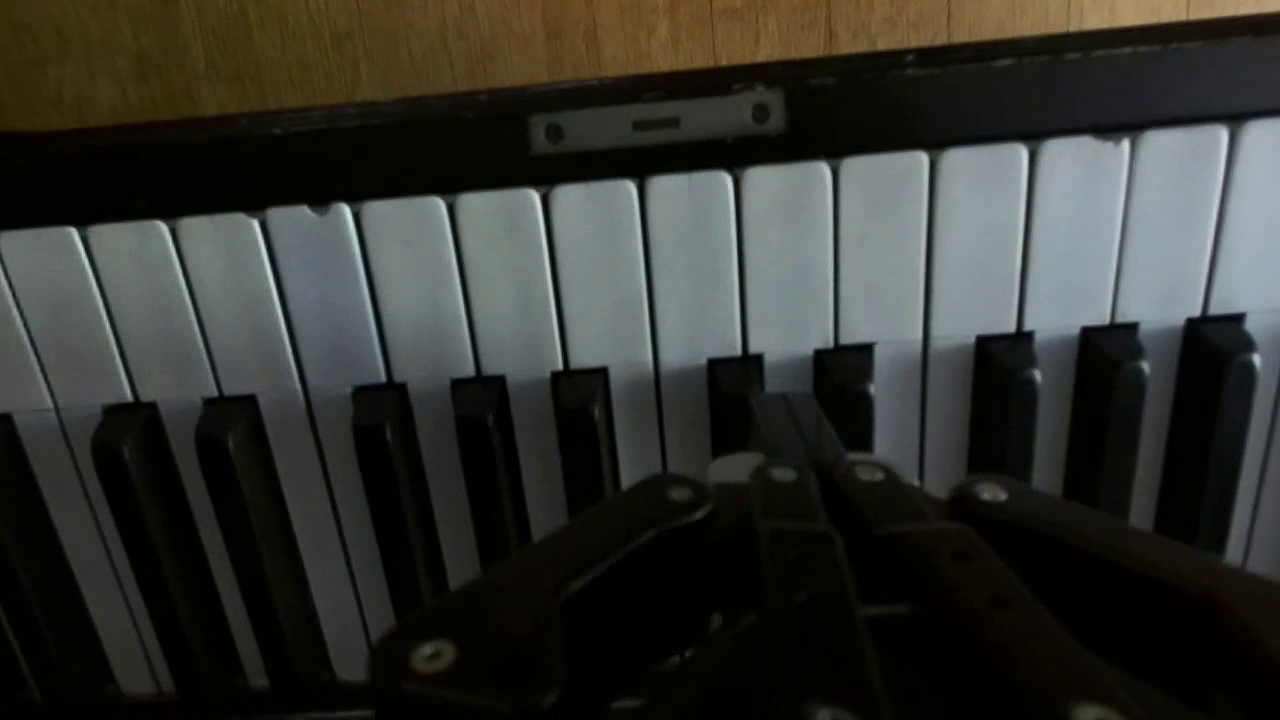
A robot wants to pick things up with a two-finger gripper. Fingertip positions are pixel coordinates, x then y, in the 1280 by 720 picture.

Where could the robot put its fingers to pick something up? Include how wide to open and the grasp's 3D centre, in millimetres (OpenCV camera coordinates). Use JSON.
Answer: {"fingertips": [[341, 508], [465, 494]], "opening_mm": 36, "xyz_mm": [-68, 39, 206]}

